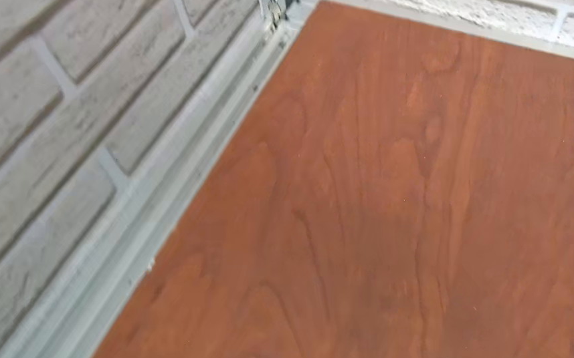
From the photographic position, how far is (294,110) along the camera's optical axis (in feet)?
1.226

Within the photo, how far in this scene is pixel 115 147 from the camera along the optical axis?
14.42 inches

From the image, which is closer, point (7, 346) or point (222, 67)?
point (7, 346)

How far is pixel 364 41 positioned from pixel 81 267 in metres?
0.274

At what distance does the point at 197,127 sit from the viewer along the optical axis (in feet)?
1.362

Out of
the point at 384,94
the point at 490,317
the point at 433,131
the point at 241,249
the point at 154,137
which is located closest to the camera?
the point at 490,317

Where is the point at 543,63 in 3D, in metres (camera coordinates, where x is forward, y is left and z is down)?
(0.355, -0.227, -0.095)

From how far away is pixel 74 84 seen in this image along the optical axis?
318mm

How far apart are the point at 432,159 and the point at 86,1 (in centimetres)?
24.9

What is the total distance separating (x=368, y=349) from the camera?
0.894 feet

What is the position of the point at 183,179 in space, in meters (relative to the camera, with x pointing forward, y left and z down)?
(0.386, 0.077, -0.002)

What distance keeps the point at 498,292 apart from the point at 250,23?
0.332 metres

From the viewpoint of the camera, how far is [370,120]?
35.8cm

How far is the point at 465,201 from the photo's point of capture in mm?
308

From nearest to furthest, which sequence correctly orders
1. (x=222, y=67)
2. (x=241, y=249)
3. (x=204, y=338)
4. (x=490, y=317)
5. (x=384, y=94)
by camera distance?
(x=490, y=317)
(x=204, y=338)
(x=241, y=249)
(x=384, y=94)
(x=222, y=67)

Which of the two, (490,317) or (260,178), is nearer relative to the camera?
(490,317)

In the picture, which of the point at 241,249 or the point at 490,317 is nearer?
the point at 490,317

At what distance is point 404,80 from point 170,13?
19.2 cm

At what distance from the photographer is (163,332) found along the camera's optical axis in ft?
0.975

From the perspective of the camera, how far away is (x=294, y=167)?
345mm

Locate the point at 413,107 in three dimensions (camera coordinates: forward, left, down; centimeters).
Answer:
(35.5, -10.5, -5.5)

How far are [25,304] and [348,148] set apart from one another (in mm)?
229

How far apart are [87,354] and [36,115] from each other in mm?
142
